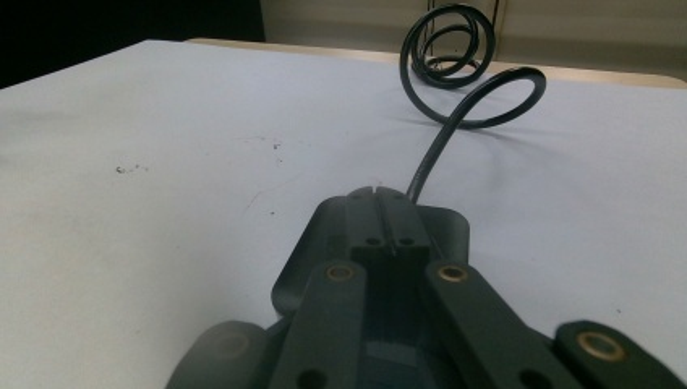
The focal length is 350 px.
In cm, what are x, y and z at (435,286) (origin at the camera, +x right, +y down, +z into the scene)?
(1.8, 1.8, 6.8)

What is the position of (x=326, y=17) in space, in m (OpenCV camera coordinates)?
(-0.077, -0.831, 1.648)

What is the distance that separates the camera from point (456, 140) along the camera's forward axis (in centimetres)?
28.4

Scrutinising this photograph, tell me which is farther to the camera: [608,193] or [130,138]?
[130,138]

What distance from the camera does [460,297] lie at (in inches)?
2.52

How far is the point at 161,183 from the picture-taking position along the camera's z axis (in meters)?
0.268

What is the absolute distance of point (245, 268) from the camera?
0.195m

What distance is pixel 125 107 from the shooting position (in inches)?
15.52

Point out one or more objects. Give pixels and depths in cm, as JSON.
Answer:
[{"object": "dark adapter block", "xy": [449, 226], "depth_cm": 10.7}]

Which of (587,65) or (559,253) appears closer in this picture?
(559,253)

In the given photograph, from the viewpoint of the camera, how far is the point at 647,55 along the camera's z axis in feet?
3.720

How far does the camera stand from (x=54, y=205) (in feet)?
0.838

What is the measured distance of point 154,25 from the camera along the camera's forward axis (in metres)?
1.013

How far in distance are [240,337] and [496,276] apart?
154mm

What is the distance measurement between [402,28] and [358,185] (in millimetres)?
1451

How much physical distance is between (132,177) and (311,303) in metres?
0.271

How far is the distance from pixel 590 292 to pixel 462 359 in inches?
5.94

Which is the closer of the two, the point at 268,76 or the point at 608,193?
the point at 608,193
